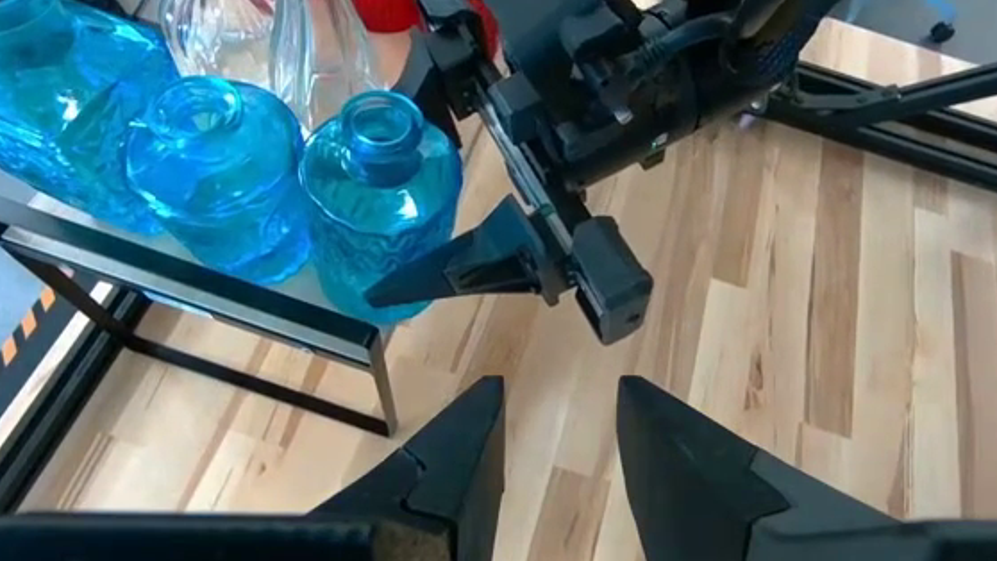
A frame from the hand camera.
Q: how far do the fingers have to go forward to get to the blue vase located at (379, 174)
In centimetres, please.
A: 12
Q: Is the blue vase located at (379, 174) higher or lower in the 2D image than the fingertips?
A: Higher.
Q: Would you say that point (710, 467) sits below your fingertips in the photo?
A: Yes.
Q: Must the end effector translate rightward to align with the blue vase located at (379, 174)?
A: No.
